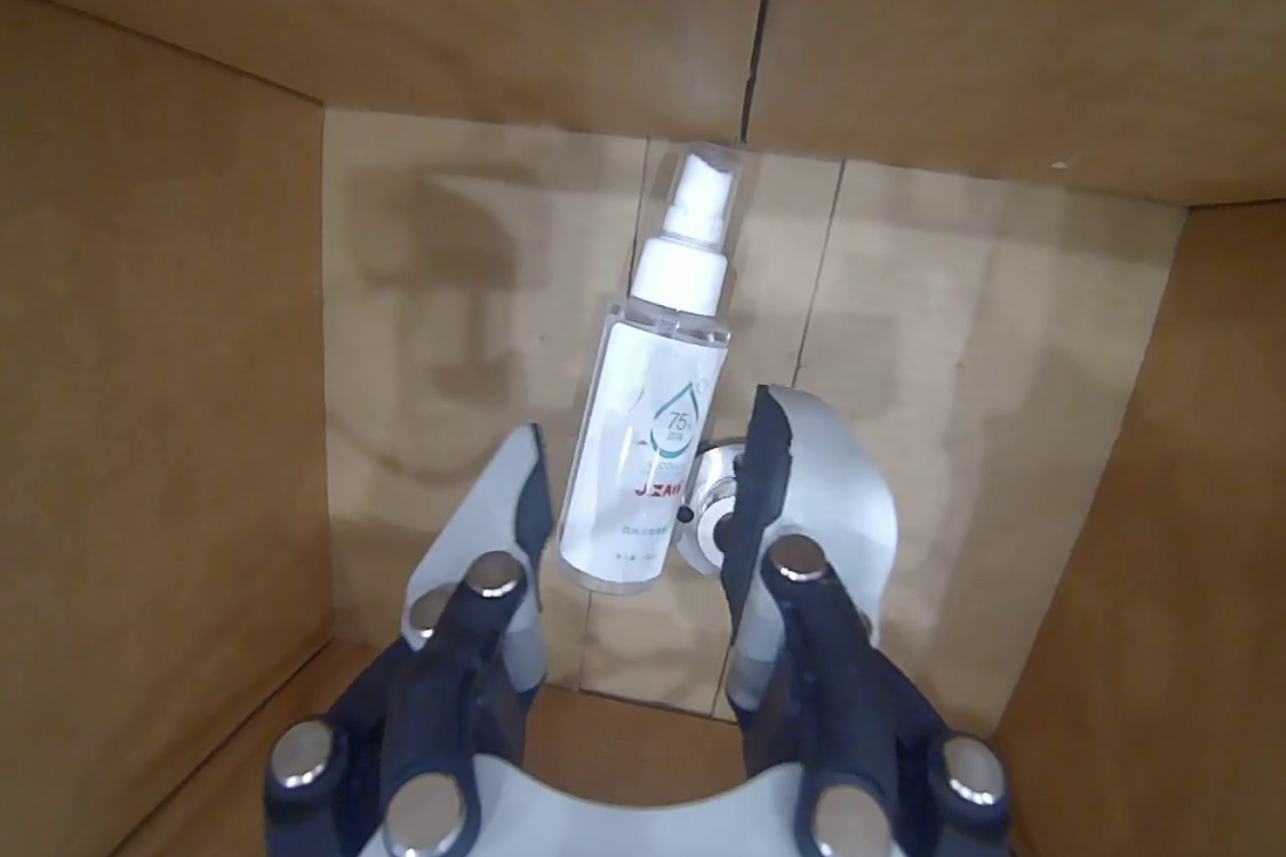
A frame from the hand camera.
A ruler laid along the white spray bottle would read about 14.1 centimetres.
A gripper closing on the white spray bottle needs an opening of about 3.5 centimetres.
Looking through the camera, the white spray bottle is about 15.9 centimetres away.
